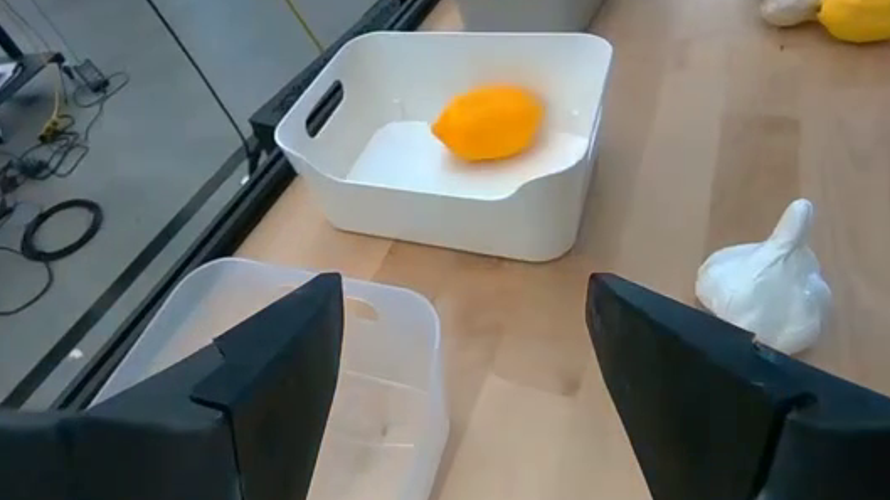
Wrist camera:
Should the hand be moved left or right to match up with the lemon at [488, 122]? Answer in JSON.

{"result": "right"}

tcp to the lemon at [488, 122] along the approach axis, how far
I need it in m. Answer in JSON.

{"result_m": 0.280}

